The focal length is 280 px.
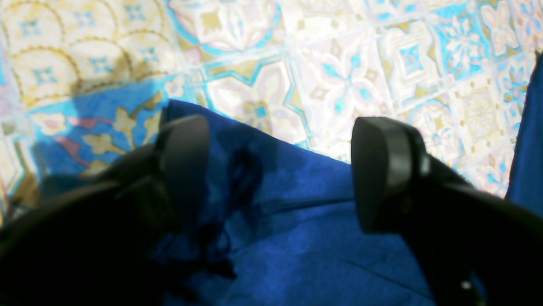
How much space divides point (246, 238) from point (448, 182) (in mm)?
152

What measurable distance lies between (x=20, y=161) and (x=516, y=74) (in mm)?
511

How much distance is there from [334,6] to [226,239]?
214 millimetres

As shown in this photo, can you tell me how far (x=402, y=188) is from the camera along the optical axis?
0.07 metres

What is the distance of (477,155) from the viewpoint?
30.3 cm

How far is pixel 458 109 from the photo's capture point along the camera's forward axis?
11.68 inches

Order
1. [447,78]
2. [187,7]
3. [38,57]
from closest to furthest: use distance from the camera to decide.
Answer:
[38,57] < [187,7] < [447,78]

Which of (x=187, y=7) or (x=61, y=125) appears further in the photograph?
(x=187, y=7)

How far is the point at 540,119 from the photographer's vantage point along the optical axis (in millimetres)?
358

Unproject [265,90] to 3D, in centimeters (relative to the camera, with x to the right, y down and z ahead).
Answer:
(-0.4, -4.8, 21.2)

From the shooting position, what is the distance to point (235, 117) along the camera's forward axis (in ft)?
0.66

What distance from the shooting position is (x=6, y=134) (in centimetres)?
15.5

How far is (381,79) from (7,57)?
269 mm

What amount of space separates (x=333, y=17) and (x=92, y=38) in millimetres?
184

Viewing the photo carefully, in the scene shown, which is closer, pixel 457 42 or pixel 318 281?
pixel 318 281

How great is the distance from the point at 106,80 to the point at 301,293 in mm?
195

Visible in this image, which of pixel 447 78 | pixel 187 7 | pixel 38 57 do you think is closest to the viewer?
pixel 38 57

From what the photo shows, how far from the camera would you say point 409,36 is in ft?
0.90

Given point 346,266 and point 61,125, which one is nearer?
point 61,125

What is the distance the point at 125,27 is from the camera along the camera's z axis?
179mm

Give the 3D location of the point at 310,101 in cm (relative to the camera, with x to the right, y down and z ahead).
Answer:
(3.2, -4.2, 22.6)

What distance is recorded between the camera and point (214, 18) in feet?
0.66

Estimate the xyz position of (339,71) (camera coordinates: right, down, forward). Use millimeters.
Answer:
(61, -72, 239)
